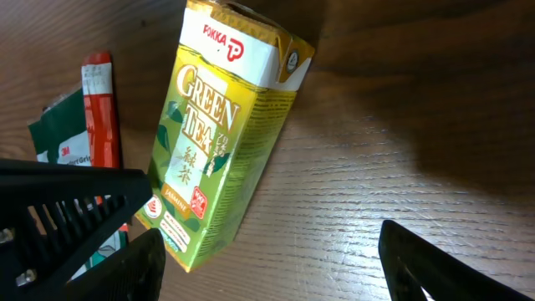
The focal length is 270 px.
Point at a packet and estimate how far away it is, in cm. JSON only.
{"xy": [242, 63], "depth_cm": 11.0}
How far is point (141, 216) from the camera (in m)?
0.17
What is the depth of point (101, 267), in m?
0.07
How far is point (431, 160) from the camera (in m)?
0.11
